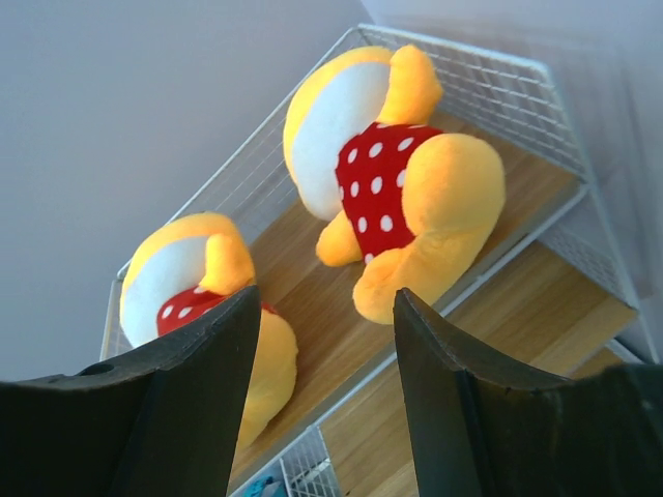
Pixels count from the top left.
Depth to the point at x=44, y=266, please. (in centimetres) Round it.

37 centimetres.

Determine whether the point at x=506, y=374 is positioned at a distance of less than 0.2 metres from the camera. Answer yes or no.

Yes.

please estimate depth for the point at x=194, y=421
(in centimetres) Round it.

8 centimetres.

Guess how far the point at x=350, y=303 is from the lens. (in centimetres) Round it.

26 centimetres.

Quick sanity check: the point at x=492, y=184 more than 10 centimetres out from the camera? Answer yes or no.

Yes.

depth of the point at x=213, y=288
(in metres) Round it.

0.25 metres.

